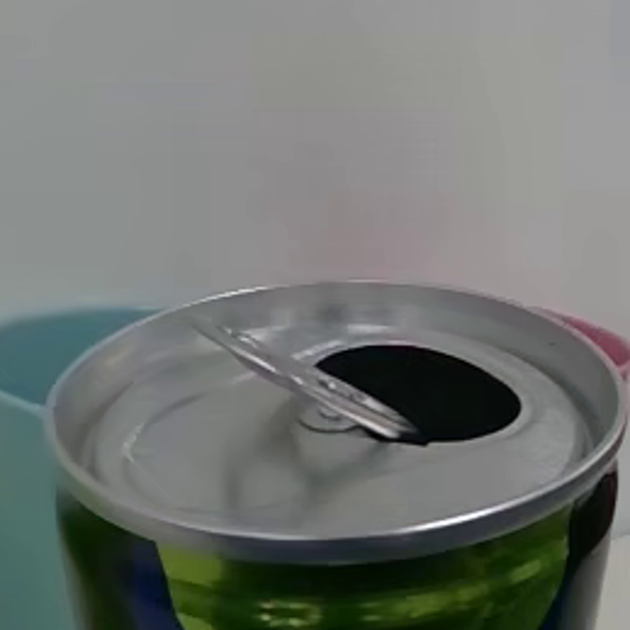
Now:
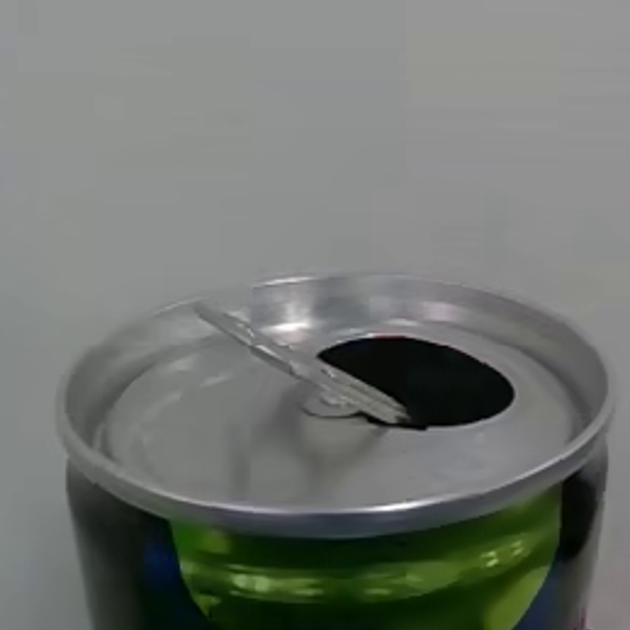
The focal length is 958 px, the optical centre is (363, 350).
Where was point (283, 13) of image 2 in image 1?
out of view
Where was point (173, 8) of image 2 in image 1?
out of view
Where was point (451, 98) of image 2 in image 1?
out of view
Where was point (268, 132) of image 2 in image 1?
out of view
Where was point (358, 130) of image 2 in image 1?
out of view
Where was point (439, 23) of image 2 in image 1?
out of view
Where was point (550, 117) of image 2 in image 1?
out of view
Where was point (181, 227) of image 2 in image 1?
out of view
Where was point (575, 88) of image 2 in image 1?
out of view
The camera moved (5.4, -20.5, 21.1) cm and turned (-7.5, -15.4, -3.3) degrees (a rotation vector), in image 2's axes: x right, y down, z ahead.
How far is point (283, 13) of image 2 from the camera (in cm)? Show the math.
Match in image 1: out of view, so can't triangulate
Depth by eye ≈ 16.0 cm
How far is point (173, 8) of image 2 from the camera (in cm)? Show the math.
Match in image 1: out of view, so can't triangulate
Depth by eye ≈ 15.3 cm
